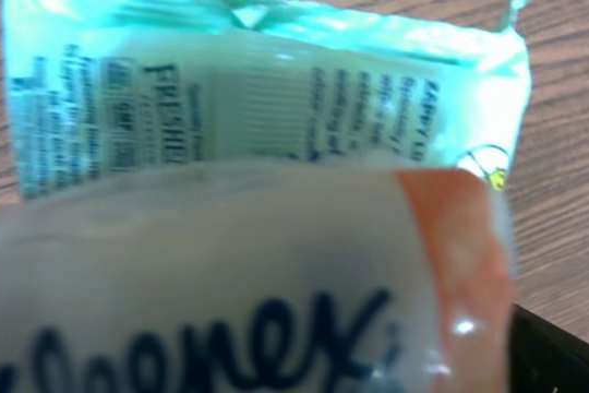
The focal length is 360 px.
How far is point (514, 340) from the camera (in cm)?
7.4
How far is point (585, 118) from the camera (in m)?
0.178
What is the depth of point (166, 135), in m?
0.134
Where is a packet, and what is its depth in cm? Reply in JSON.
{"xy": [154, 82], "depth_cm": 12.7}
